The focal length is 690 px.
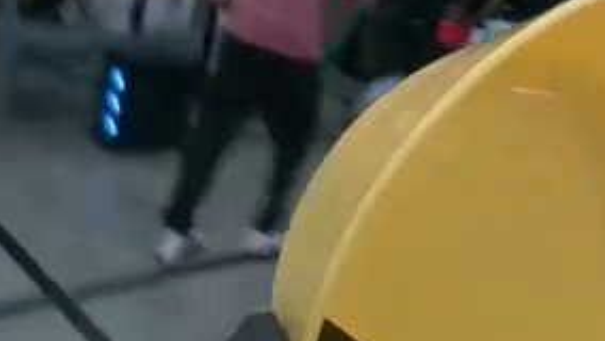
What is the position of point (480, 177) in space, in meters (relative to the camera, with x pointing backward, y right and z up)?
(-0.137, 0.033, -0.002)

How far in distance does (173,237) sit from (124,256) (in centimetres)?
24.5

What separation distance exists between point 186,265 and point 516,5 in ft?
10.007

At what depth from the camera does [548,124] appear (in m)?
0.139

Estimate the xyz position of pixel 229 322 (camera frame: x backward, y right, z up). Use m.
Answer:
(-2.352, -0.258, -0.529)

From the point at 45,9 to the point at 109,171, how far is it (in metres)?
0.939

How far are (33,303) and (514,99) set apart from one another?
224.5 centimetres

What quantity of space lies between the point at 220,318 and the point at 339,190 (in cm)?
232.5

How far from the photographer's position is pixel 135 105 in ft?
11.251

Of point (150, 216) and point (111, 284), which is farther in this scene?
point (150, 216)

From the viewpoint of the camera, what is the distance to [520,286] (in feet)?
0.472

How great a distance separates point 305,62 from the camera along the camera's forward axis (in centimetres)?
248.0

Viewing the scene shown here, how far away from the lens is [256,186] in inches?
138.09

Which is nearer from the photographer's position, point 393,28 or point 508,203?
point 508,203

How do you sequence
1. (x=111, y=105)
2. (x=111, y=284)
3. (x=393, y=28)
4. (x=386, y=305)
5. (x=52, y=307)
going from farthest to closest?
1. (x=393, y=28)
2. (x=111, y=105)
3. (x=111, y=284)
4. (x=52, y=307)
5. (x=386, y=305)

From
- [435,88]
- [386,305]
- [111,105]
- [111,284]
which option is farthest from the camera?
[111,105]

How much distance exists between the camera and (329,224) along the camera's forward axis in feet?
0.321

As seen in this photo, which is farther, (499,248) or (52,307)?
(52,307)

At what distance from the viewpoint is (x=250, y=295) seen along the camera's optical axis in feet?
8.381

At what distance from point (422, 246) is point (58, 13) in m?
3.687

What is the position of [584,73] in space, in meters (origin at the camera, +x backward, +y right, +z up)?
(-0.134, 0.051, 0.017)

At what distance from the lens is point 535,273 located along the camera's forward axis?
0.474 ft

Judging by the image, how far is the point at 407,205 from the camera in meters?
0.132
